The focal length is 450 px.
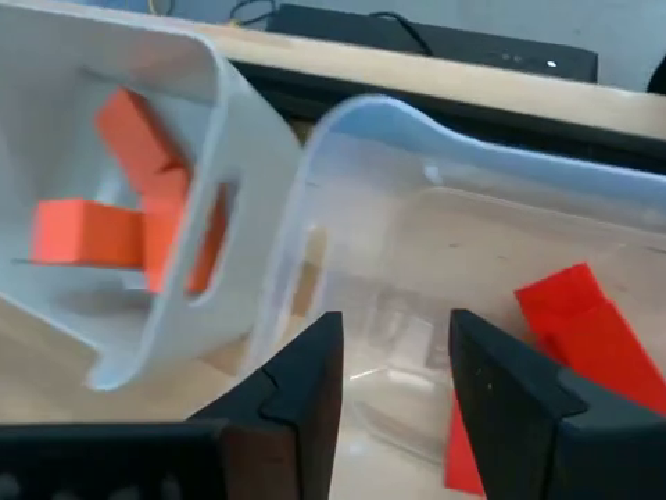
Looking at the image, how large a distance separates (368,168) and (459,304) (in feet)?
0.264

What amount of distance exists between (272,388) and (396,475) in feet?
0.551

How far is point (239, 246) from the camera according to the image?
0.661 ft

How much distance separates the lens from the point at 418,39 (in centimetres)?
57.9

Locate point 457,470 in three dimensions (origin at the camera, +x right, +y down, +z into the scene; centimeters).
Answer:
(5.2, 9.2, 18.4)

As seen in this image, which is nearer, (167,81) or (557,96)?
(557,96)

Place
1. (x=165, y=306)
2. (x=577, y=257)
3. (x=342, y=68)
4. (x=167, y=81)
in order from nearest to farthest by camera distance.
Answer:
(x=165, y=306) < (x=577, y=257) < (x=342, y=68) < (x=167, y=81)

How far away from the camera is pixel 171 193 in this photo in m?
0.228

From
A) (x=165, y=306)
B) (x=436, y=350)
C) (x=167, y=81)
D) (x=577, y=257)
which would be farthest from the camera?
(x=167, y=81)

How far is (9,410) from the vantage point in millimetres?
309

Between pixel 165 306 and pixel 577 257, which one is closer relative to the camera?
pixel 165 306

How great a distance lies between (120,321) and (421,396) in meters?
0.159

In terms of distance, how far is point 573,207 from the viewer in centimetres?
18.7

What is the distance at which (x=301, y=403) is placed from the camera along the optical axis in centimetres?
6.4

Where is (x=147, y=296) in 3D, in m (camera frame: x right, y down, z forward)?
(-0.110, 0.028, 0.274)

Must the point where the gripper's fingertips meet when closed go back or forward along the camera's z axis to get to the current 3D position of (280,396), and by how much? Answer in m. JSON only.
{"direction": "back", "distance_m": 0.043}

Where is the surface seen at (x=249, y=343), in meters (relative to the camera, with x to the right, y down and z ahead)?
(-0.045, 0.050, 0.244)

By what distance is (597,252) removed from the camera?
18.3cm

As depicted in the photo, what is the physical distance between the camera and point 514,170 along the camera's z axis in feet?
0.583

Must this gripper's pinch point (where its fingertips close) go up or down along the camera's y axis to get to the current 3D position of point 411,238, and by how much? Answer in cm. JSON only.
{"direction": "up", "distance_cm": 2.5}

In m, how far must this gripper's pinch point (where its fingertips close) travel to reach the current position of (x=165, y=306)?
0.095

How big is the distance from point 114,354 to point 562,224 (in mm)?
200

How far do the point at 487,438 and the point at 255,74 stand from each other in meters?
0.211

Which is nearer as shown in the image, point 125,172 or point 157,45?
point 157,45

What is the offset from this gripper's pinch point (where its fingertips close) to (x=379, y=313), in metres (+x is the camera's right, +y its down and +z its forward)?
(0.007, 0.012, 0.111)

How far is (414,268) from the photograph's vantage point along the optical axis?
213mm
